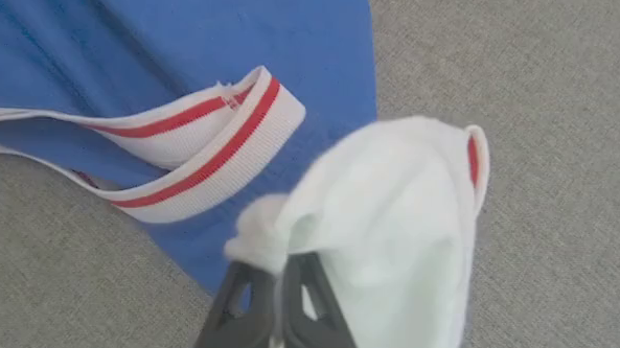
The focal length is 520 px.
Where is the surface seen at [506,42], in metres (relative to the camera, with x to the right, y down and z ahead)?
(0.096, -0.064, 0.268)

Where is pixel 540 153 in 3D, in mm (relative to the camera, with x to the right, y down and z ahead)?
(103, -9, 246)

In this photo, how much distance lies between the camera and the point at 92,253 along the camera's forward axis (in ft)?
0.630

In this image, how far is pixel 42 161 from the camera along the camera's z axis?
185mm

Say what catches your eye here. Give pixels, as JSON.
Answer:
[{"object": "bunched white sleeve", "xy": [391, 247]}]

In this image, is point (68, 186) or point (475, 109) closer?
point (68, 186)

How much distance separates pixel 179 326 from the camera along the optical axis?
0.620 ft

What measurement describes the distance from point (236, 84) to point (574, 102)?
171 millimetres

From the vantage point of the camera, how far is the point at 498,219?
0.228 metres

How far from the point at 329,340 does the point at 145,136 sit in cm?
11.6

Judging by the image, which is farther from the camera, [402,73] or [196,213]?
[402,73]

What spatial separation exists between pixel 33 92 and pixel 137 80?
4.1cm

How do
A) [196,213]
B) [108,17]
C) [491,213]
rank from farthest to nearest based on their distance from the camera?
1. [491,213]
2. [108,17]
3. [196,213]

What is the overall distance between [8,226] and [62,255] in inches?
0.97

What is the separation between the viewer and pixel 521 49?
0.882 ft

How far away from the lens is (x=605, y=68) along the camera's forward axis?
0.278m

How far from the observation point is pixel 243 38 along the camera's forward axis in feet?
0.669

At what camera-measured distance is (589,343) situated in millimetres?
219
